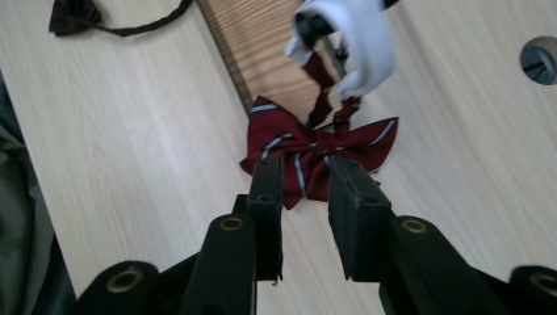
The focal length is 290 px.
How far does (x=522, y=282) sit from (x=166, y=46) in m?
0.328

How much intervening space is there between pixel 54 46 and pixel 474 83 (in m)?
0.439

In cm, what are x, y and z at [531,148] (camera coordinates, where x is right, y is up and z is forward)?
(23.9, 0.8, 26.8)

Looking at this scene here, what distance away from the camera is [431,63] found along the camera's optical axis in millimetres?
281

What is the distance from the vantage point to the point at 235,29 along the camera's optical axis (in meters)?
0.287

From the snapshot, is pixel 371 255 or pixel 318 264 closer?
pixel 371 255

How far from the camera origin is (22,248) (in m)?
0.343

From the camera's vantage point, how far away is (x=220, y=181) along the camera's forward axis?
284 millimetres

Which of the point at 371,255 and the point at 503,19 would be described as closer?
the point at 371,255

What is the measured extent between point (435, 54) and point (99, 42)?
13.80 inches

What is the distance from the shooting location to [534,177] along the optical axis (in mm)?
265

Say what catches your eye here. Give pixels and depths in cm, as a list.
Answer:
- striped bow [276, 131]: 24.8 cm

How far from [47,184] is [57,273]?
0.524ft

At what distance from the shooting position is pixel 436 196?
26.9 cm

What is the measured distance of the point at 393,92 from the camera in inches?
11.05

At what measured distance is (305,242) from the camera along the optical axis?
275 millimetres

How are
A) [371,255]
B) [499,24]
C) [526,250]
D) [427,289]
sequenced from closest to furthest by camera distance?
1. [427,289]
2. [371,255]
3. [526,250]
4. [499,24]

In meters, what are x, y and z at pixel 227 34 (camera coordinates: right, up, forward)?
(-0.051, 0.124, 0.288)
